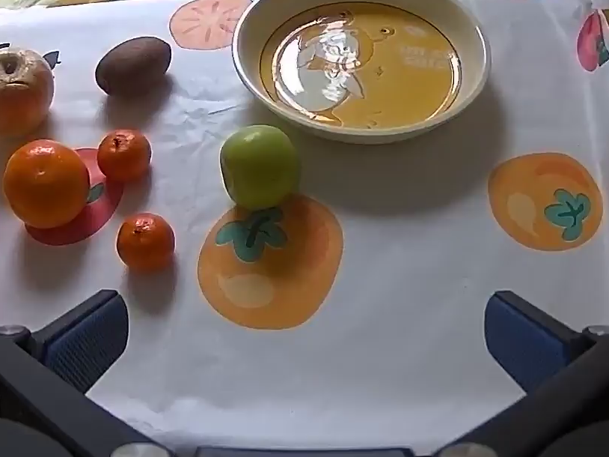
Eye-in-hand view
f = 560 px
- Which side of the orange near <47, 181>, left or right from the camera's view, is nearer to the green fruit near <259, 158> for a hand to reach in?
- right
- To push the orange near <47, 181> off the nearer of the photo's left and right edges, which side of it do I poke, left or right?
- right
